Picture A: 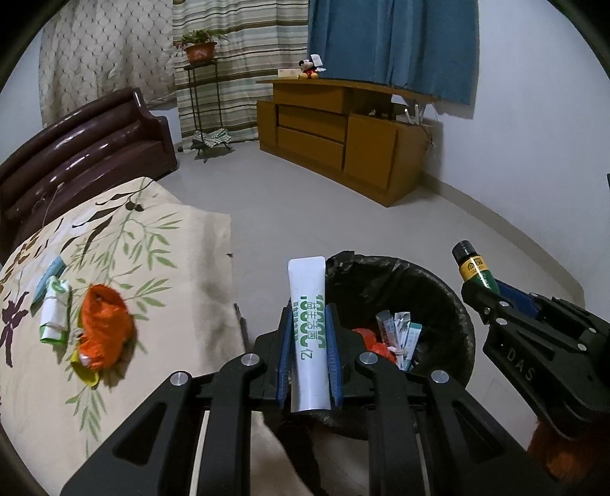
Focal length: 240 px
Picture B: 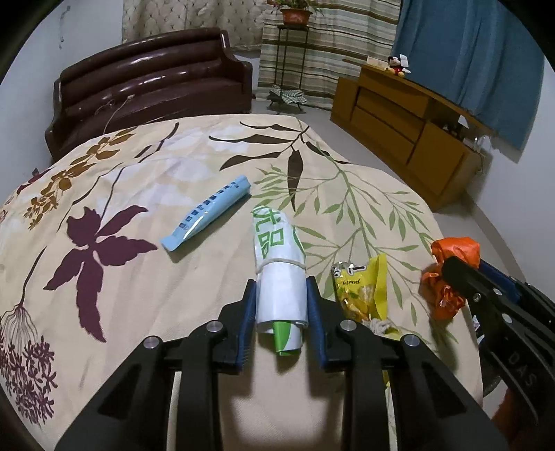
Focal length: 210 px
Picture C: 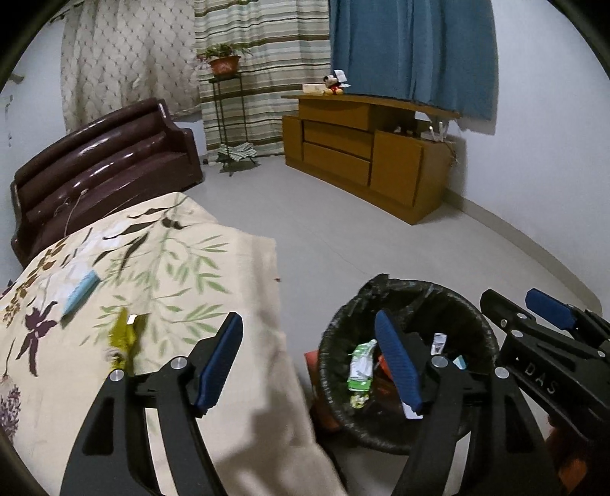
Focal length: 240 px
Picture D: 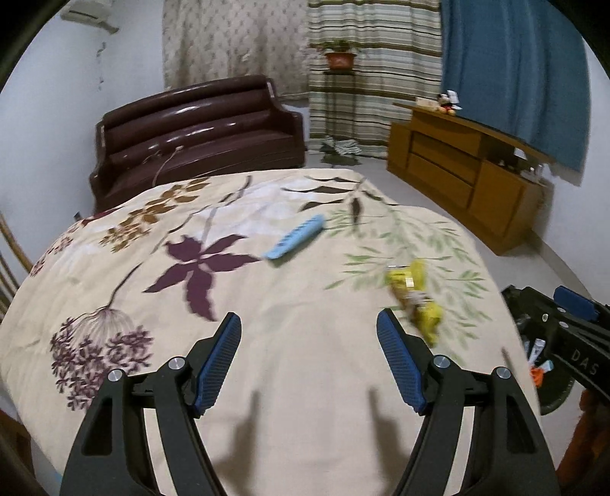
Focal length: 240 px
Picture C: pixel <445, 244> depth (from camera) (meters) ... 1.163
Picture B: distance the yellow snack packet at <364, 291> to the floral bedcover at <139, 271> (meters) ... 0.151
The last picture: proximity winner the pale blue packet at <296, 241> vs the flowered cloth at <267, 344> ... flowered cloth
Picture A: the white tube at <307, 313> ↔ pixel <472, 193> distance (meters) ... 1.700
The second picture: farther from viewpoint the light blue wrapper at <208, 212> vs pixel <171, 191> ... pixel <171, 191>
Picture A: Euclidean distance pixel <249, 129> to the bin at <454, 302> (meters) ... 2.436
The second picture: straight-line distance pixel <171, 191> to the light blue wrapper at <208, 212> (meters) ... 0.059
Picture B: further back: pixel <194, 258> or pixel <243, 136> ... pixel <243, 136>
